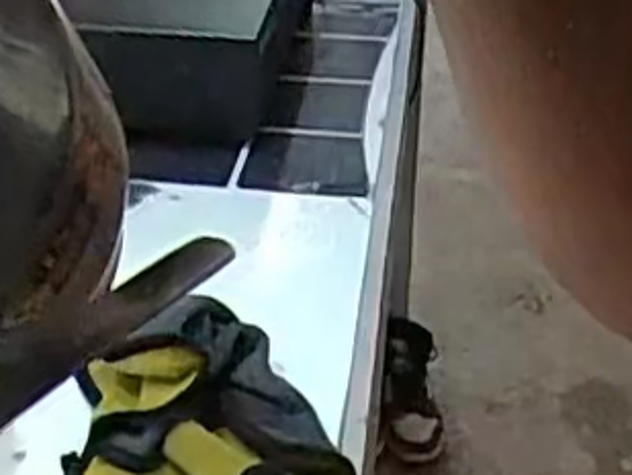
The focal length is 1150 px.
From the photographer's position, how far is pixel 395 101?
914mm

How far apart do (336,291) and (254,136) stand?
0.466ft

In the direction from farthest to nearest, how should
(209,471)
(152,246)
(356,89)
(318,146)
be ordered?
(356,89) > (318,146) > (152,246) > (209,471)

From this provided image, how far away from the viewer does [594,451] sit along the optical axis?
210.1 cm

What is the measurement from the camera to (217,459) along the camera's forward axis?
549mm

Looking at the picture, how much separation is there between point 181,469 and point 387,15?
2.137 feet

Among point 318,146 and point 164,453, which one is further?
point 318,146

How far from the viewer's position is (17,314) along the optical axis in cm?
18.2

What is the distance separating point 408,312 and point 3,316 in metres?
1.997

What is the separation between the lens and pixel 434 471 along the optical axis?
80.31 inches

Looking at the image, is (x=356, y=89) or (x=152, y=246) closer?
(x=152, y=246)

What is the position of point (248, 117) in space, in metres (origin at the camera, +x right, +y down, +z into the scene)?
(-0.054, -0.096, 0.915)

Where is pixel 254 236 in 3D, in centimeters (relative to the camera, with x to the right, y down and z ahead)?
(-4.3, -0.1, 80.4)

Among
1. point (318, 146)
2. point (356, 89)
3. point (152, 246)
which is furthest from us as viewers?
point (356, 89)

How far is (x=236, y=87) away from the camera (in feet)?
2.878

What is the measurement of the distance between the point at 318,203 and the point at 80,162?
60.0 centimetres

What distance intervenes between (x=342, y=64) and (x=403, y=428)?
119.8cm

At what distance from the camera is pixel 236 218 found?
803 millimetres

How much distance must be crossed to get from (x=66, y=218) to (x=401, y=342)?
1.958 meters

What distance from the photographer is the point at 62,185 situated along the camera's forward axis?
0.184 metres

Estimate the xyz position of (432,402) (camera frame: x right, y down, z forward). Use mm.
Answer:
(213, 301, 2120)

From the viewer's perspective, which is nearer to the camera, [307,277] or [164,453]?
[164,453]

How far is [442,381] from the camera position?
213.3cm
